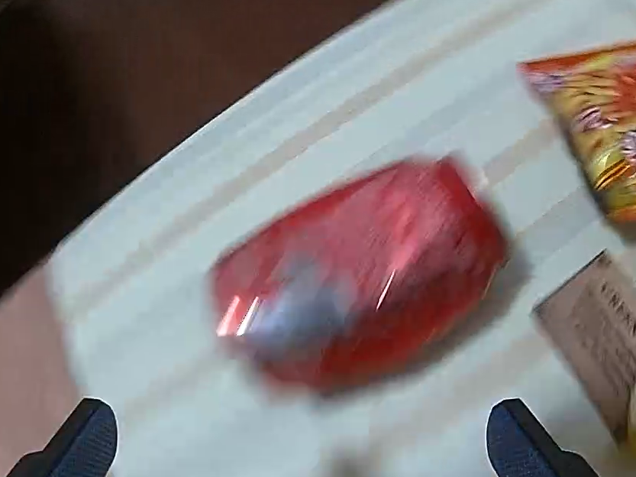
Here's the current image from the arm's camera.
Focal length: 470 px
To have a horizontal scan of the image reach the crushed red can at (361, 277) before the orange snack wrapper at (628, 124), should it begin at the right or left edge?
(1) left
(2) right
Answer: (1)
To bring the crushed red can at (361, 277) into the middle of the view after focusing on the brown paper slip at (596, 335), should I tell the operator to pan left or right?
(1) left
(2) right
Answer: (1)
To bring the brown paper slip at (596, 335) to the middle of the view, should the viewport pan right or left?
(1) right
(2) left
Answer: (1)
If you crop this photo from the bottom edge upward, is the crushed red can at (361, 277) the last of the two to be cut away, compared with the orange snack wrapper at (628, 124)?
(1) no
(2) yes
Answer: (1)
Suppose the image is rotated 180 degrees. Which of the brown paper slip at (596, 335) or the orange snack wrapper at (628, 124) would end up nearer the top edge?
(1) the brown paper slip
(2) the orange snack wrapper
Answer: (1)
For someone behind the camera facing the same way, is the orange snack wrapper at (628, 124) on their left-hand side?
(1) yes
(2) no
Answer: (2)
